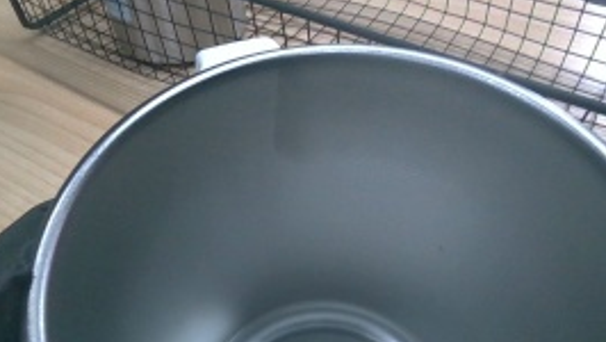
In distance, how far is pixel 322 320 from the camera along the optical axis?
114 mm

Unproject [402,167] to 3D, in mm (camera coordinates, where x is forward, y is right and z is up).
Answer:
(96, 19, 1)

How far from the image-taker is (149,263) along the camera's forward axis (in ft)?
0.28

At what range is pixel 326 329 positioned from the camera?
0.11 metres

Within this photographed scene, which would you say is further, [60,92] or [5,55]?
[5,55]

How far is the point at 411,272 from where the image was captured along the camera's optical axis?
103mm

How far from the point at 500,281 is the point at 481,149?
2.5 centimetres

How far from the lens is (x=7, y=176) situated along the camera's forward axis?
249 millimetres

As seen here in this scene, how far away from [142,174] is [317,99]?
0.03m

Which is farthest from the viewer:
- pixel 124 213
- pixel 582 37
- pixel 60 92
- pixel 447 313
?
pixel 582 37

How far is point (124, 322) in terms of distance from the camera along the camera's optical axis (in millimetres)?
81

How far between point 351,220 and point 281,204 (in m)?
0.01

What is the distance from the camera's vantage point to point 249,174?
9.5 centimetres

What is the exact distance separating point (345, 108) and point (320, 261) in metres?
0.04

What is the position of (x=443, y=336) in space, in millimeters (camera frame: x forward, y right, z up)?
(102, 29, -34)

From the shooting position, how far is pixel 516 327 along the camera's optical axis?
0.09 meters

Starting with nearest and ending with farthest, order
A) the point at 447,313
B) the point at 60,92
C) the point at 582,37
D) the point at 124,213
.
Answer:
the point at 124,213 → the point at 447,313 → the point at 60,92 → the point at 582,37

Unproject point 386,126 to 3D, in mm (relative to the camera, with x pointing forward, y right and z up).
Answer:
(93, 15, 8)

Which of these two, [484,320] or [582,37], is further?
[582,37]

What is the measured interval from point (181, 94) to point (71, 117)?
0.761 ft

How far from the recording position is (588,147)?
7.5 cm

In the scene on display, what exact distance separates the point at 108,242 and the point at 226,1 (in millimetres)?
250

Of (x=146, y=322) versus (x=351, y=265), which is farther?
(x=351, y=265)
